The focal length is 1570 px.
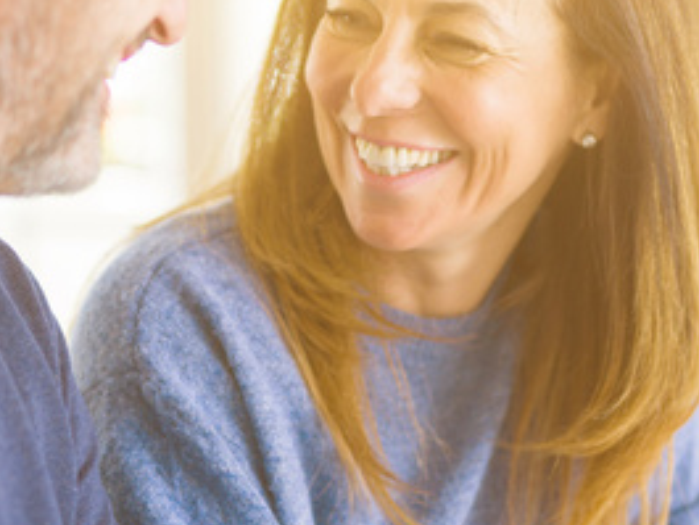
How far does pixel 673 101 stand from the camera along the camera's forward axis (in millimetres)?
1378

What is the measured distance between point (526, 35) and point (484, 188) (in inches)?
5.4

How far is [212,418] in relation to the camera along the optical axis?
1.22 metres

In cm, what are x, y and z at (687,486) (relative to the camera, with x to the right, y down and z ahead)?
(32, 22, 149)

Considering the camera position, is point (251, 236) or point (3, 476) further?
point (251, 236)

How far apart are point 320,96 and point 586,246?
1.01 ft

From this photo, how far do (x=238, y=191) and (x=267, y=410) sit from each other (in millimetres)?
239

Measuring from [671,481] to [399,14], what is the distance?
20.4 inches

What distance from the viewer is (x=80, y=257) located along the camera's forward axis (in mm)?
3047

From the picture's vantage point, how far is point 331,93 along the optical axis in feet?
4.35

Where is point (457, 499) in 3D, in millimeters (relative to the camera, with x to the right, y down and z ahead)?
(96, 209, 1387)

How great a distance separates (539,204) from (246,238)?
31 cm

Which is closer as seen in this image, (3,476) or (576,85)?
(3,476)

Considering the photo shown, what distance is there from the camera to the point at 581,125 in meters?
1.41

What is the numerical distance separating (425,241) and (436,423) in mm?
176

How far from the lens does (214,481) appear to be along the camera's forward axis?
119 centimetres

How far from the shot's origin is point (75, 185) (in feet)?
3.01

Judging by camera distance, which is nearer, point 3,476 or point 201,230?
point 3,476

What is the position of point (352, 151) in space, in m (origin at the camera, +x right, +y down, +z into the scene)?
(0.00, -0.09, 1.33)

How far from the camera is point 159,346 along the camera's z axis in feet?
4.03

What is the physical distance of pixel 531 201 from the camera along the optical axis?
1.47 m
